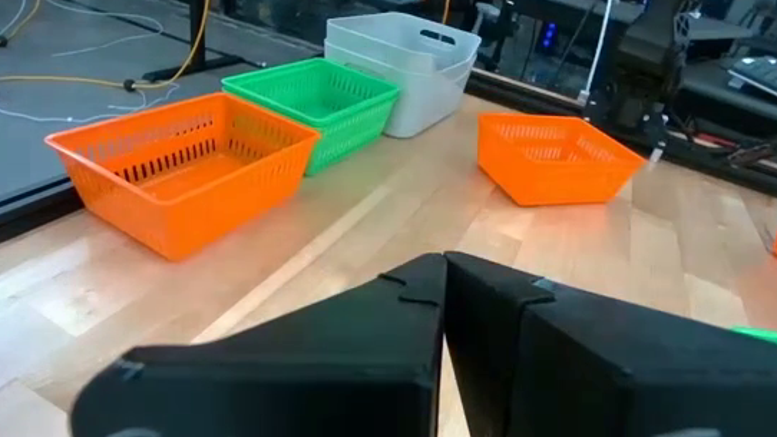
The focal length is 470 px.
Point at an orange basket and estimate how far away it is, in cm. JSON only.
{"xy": [178, 168], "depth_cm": 41.3}
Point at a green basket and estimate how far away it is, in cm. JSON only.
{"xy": [313, 88], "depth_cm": 54.6}
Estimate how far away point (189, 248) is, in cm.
32.2
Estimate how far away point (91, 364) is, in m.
0.245
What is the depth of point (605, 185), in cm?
50.2
